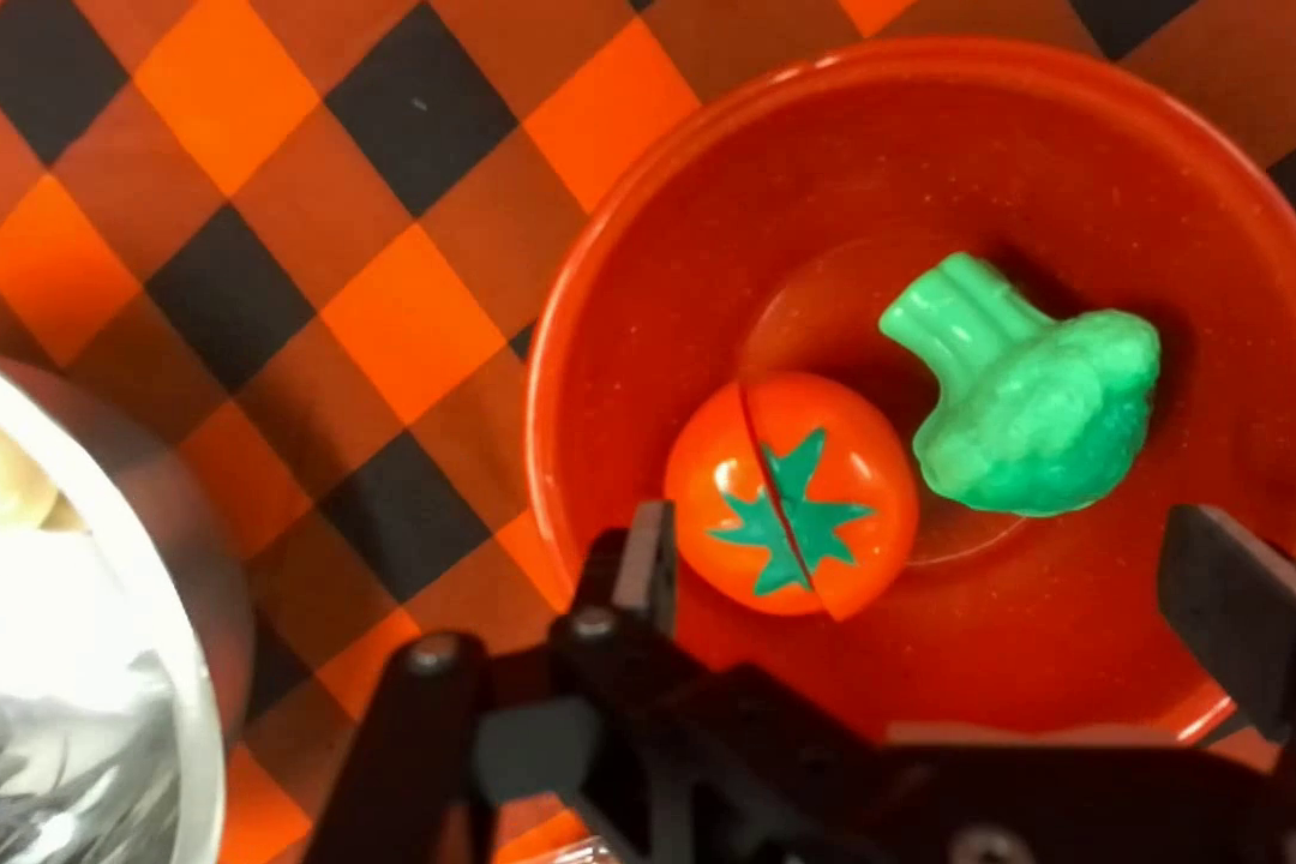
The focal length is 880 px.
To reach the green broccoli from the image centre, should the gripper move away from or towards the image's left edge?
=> away from
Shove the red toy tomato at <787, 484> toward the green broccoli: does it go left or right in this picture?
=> right
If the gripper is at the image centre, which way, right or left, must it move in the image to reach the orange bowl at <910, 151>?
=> right
